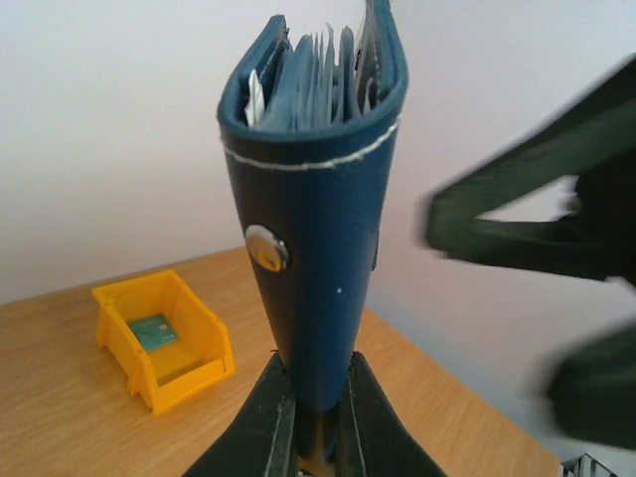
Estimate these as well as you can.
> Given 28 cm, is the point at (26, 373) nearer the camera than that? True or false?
False.
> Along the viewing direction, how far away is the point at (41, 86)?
43.1 cm.
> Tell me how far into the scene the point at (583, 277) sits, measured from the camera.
12.3 cm.
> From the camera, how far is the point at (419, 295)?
79.9 cm.
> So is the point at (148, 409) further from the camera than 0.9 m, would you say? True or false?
False.
